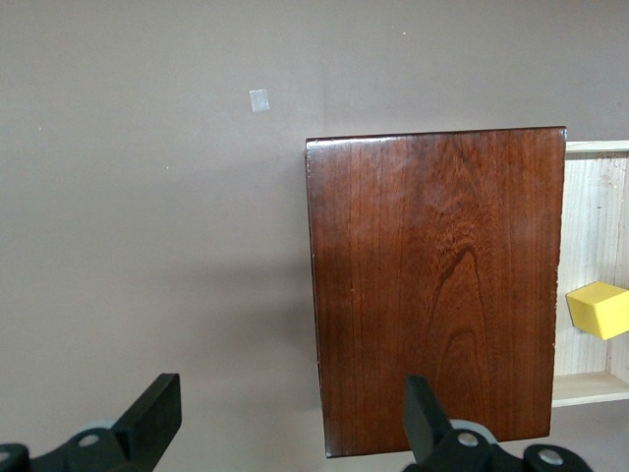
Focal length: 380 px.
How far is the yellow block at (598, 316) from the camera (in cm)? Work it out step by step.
Physical size ≈ 7.2 cm
Endpoints: (598, 281), (598, 336)
Size in the image = 336 - 281 = 55 px
Depth = focal length × physical size / size in the image = 380 × 7.2 / 55 = 49.7 cm
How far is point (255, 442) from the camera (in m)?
0.639
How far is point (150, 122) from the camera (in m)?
0.547
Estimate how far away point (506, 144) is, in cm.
37.0
